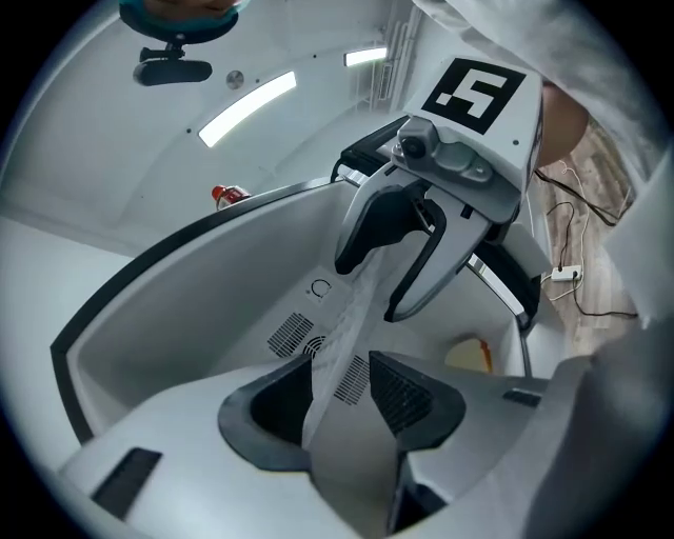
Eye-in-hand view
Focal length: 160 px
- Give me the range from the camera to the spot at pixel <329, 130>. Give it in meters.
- around 2.557 m
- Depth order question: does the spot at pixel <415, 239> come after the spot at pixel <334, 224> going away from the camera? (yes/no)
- no
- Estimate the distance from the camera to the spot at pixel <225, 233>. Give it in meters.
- around 0.112 m
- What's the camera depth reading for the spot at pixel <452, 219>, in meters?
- around 0.105 m
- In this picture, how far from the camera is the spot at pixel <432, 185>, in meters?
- around 0.114 m
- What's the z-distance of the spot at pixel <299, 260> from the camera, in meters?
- around 0.278 m
